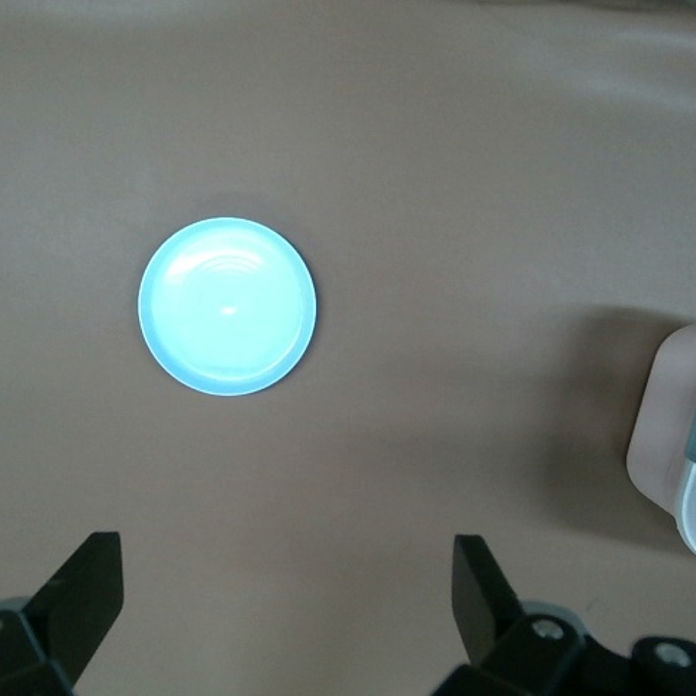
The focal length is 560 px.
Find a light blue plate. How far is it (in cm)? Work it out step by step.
Location: (225, 297)
Opposite edges: (138, 306), (315, 306)
Apparent size = 315 - 138 = 177 px
True size: about 18.5 cm
Depth = focal length * true size / apparent size = 560 * 18.5 / 177 = 58.5 cm
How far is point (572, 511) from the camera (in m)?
0.629
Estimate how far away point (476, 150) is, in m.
0.591
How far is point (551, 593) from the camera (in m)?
0.638
